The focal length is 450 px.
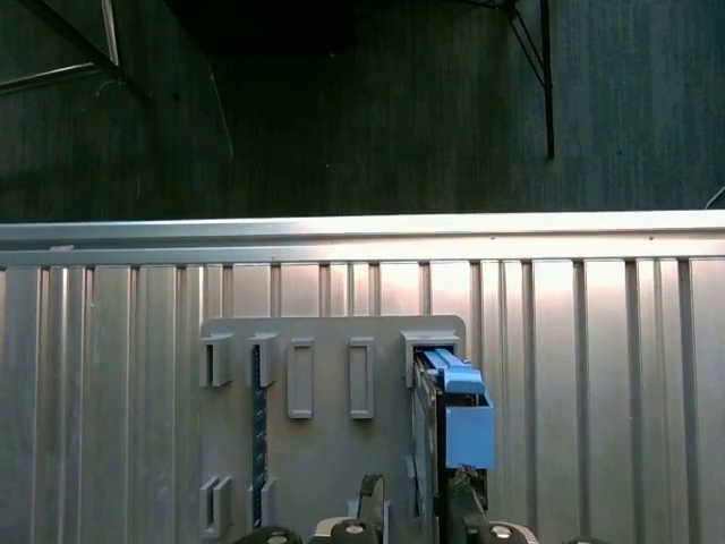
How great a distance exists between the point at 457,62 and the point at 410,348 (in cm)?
104.4

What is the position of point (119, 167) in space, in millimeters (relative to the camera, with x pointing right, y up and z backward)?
(-648, 293, -1186)

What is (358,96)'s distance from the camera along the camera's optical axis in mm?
1154

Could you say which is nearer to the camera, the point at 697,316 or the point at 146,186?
the point at 697,316

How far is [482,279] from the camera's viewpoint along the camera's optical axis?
0.348 meters

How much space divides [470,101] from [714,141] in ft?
2.040

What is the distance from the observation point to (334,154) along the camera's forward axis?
1.156 meters

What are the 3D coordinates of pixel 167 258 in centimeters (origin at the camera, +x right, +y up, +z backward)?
(-15.4, 1.4, -35.3)

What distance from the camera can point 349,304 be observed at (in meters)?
0.350

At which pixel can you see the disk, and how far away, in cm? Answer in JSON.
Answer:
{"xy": [454, 422], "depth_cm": 19.6}

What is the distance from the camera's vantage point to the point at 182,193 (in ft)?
3.862

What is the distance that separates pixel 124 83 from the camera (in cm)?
114.7

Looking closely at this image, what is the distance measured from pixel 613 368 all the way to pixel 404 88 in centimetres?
98.0

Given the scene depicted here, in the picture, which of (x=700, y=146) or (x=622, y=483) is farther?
(x=700, y=146)

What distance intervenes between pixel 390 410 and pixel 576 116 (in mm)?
1072

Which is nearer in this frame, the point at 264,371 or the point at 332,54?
the point at 264,371

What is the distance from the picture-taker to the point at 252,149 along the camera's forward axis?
1.169 m

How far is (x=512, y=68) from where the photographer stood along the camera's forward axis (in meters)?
1.135
